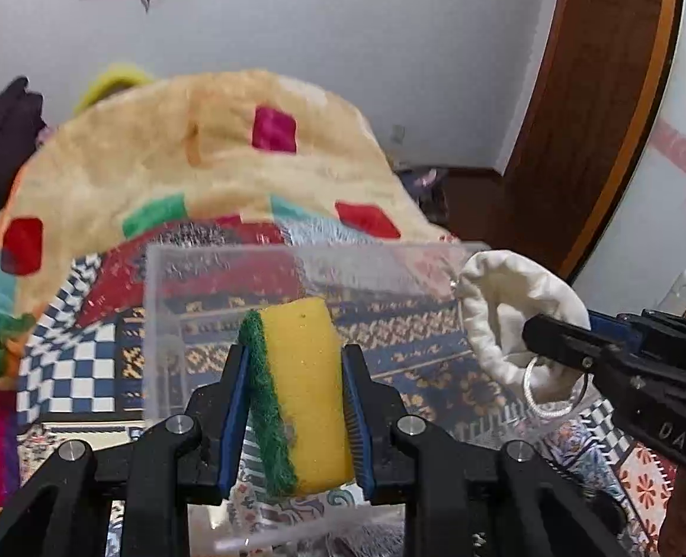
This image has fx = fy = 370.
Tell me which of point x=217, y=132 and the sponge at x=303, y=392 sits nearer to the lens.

The sponge at x=303, y=392

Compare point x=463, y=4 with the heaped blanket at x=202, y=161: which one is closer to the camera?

The heaped blanket at x=202, y=161

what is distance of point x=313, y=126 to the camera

25.9 inches

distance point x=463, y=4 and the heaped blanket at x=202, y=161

64.5 inches

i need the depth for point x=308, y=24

47.0 inches

